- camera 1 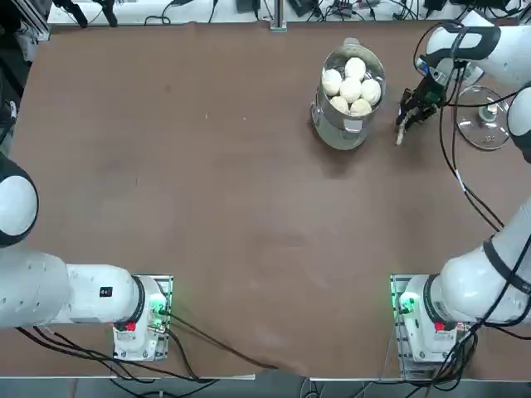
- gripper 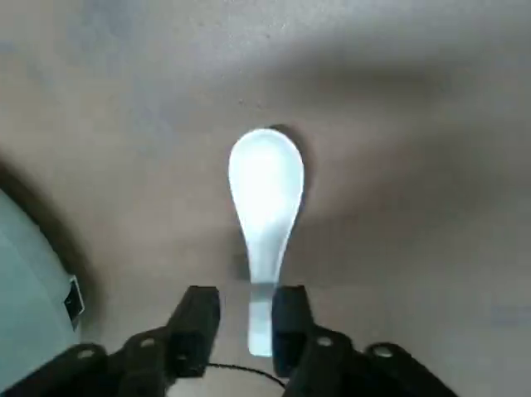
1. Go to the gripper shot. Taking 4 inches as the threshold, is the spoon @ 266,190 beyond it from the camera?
yes
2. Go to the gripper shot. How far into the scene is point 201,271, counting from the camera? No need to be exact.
Its depth is about 8 inches.
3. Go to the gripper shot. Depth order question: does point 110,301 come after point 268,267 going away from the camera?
yes
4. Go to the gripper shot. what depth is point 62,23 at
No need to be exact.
Roughly 6 inches.
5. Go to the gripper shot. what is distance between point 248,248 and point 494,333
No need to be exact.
About 6 inches, straight-line.
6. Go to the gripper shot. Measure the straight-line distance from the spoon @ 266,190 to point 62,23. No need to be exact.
That's roughly 5 inches.
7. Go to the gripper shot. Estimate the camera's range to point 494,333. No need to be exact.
I'd say 7 inches.
